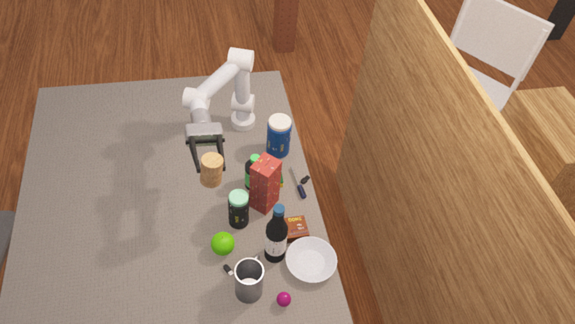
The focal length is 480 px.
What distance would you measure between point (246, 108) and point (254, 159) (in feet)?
0.825

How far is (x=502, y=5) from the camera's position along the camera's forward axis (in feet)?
7.341

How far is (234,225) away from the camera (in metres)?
1.436

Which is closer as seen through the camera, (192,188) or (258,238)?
(258,238)

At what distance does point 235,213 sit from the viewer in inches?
54.47

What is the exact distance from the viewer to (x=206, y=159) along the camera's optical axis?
1.267 m

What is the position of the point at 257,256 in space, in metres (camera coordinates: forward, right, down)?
(1.290, -0.081, 0.250)

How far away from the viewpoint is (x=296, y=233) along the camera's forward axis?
56.13 inches

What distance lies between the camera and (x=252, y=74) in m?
1.923

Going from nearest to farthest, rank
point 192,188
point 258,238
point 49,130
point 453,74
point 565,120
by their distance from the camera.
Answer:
point 453,74
point 258,238
point 192,188
point 49,130
point 565,120

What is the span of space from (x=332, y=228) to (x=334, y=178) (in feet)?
1.038

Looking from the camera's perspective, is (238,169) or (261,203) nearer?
(261,203)

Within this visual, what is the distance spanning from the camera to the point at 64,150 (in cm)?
160.3

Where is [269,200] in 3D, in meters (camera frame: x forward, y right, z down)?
(1.452, -0.055, 0.116)

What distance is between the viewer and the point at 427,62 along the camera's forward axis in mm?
1463

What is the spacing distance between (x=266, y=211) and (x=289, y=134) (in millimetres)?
267

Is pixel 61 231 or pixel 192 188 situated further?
pixel 192 188

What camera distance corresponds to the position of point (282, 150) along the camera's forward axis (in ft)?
5.278

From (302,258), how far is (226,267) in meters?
0.220

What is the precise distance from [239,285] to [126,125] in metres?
0.776

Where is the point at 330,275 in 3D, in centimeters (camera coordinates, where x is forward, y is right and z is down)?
(134.9, 12.1, 31.5)

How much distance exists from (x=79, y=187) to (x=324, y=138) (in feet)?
5.034

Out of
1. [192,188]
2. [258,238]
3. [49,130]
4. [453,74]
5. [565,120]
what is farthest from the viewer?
[565,120]
